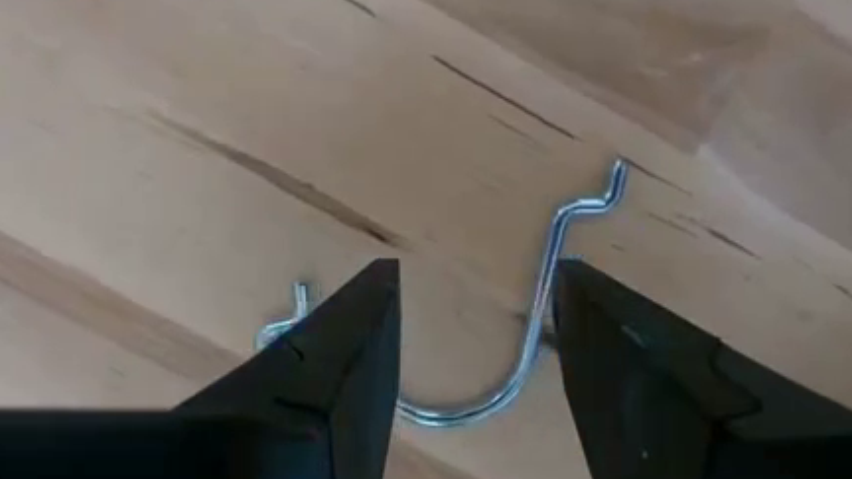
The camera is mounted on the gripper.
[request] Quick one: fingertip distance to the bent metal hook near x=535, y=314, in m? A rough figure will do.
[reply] around 0.04 m
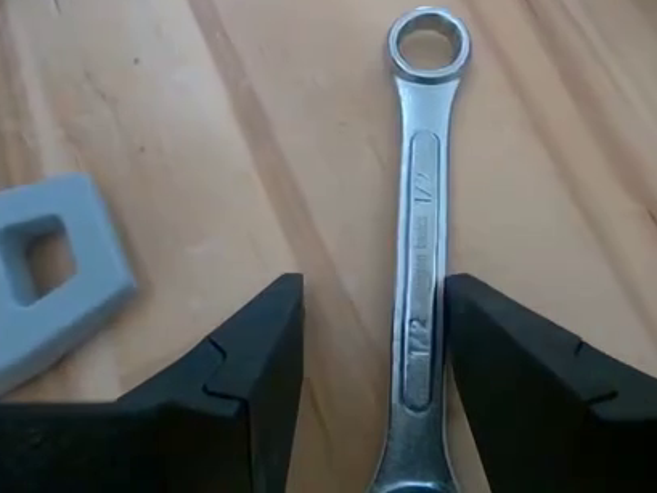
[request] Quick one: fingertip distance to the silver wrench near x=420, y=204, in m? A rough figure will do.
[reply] around 0.02 m
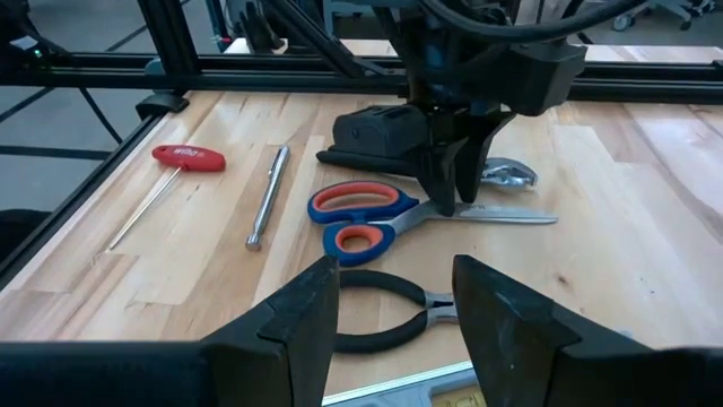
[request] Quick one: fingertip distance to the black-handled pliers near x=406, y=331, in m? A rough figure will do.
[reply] around 0.13 m
